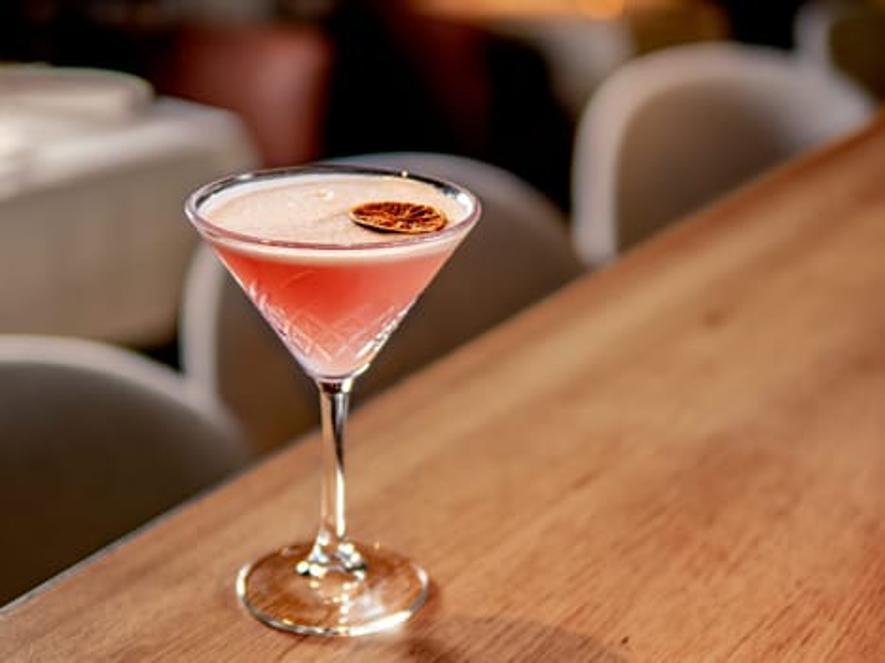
approx. length of the cocktail foam	10.1 centimeters
the glass rim major axis length	11.0 centimeters
